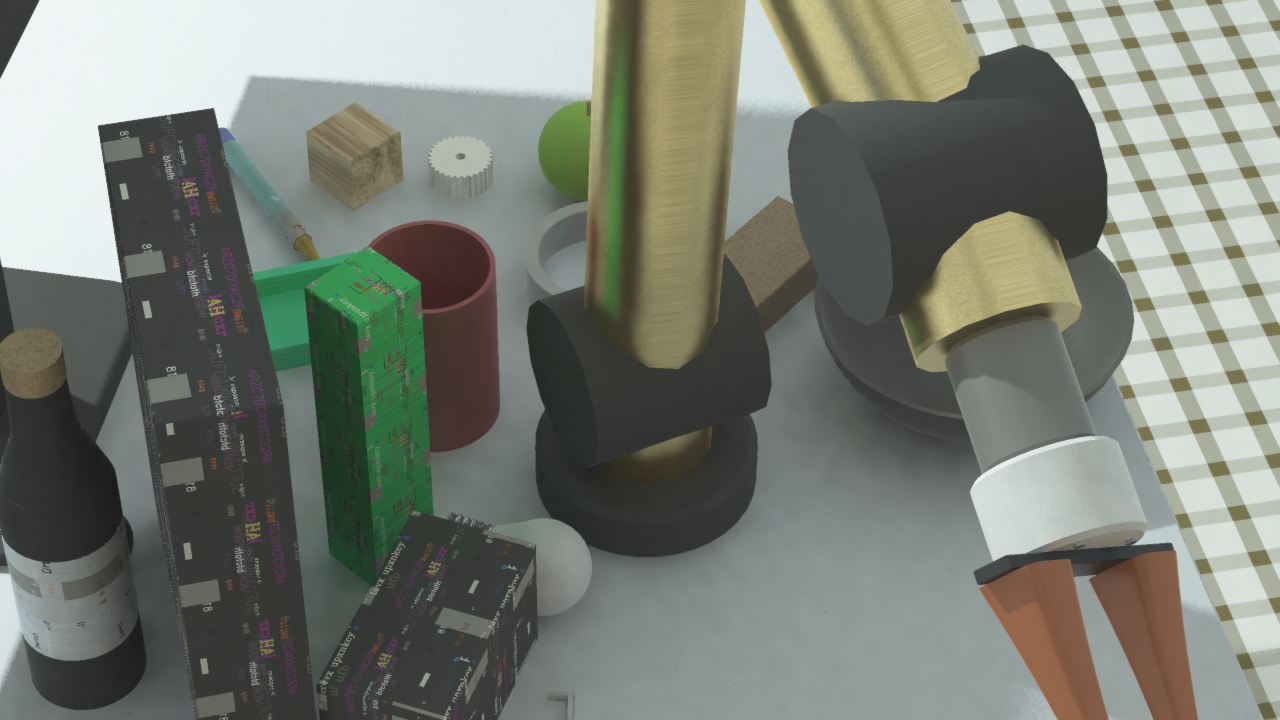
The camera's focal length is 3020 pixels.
Compute the depth of the block at (355, 156) in camera coordinates. Reply in plain English. -> The estimated depth of the block at (355, 156) from the camera is 1.8 m.
For this image, determine the depth of the marker at (267, 196). Reply in plain English. -> The camera is separated from the marker at (267, 196) by 1.8 m.
Let me know the depth of the box at (369, 406). Reply in plain English. -> Along the camera's viewing axis, the box at (369, 406) is 1.5 m out.
Estimate how far from the lens the spot at pixel (37, 117) is. Reply in plain English. -> The range from the camera to the spot at pixel (37, 117) is 1.9 m.
nearer the camera? the spot at pixel (361, 163) or the spot at pixel (122, 670)
Reply in plain English. -> Looking at the spot at pixel (361, 163) and the spot at pixel (122, 670), what sits nearer the lens is the spot at pixel (122, 670).
When you look at this picture and think about how far things are from the camera, which would you say is nearer, the spot at pixel (560, 271) or the spot at pixel (443, 645)? Reply in plain English. -> Out of the spot at pixel (560, 271) and the spot at pixel (443, 645), closest to the camera is the spot at pixel (443, 645).
Give the depth of the spot at pixel (981, 552) relative to the camera. Reply in plain English. -> The range from the camera to the spot at pixel (981, 552) is 1.6 m.
